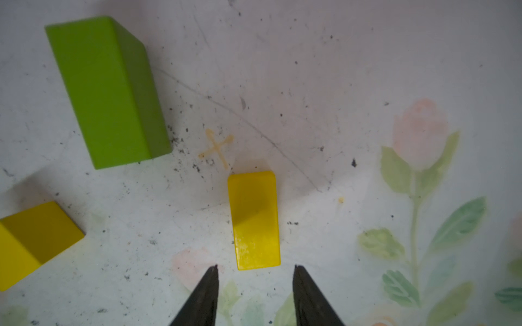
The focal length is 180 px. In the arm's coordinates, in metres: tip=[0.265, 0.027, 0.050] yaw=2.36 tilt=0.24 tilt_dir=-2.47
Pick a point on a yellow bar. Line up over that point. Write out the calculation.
Yellow bar: pixel (254, 220)
Spot straight below the gripper: (252, 245)
Offset right in the picture ≈ 0.001 m
Offset up in the picture ≈ 0.017 m
Picture right, in the arm's axes = (cos(yaw), sin(yaw)) = (cos(2.36), sin(2.36)) = (-0.710, 0.704)
Picture up, in the arm's axes = (-sin(yaw), cos(yaw)) = (-0.704, -0.710)
Move = offset right × picture right + offset up × picture up = 0.001 × (-0.710, 0.704) + 0.017 × (-0.704, -0.710) = (-0.013, -0.011) m
New position = tip + move = (0.265, 0.027) + (-0.013, -0.011) = (0.252, 0.016) m
Distance to move = √((-0.013)² + (-0.011)²) = 0.017 m
Lined up to begin with (within 0.02 m)? 0.017 < 0.02, so yes
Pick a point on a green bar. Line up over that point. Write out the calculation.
Green bar: pixel (107, 93)
Spot straight below the gripper: (252, 245)
Offset right in the picture ≈ -0.068 m
Offset up in the picture ≈ 0.086 m
Picture right, in the arm's axes = (cos(yaw), sin(yaw)) = (cos(2.36), sin(2.36)) = (-0.710, 0.704)
Picture up, in the arm's axes = (-sin(yaw), cos(yaw)) = (-0.704, -0.710)
Move = offset right × picture right + offset up × picture up = -0.068 × (-0.710, 0.704) + 0.086 × (-0.704, -0.710) = (-0.012, -0.109) m
New position = tip + move = (0.265, 0.027) + (-0.012, -0.109) = (0.253, -0.082) m
Distance to move = √((-0.012)² + (-0.109)²) = 0.110 m
Lined up to begin with (within 0.02 m)? 0.110 ≥ 0.02, so no
